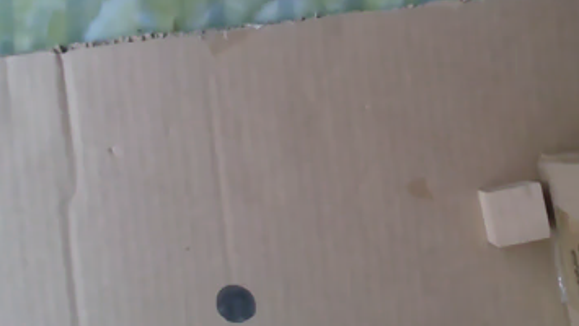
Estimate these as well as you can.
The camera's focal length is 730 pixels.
### Say the depth of the spot at [173, 2]. Tell me briefly.
The estimated depth of the spot at [173, 2] from the camera is 0.414m.

### Give the depth of the spot at [276, 307] relative to the camera. Tell me briefly.
The distance between the lens and the spot at [276, 307] is 0.407m.

### I need the actual distance from the spot at [276, 307] to the spot at [478, 261], not the on-screen one. Tell me briefly.
distance from the spot at [276, 307] to the spot at [478, 261] is roughly 0.113m

### Camera distance of the spot at [245, 225]? Tell me briefly.
From the viewpoint of this photo, the spot at [245, 225] is 0.407m away.

### Depth reading at the spot at [455, 229]? Tell me briefly.
The depth of the spot at [455, 229] is 0.397m.

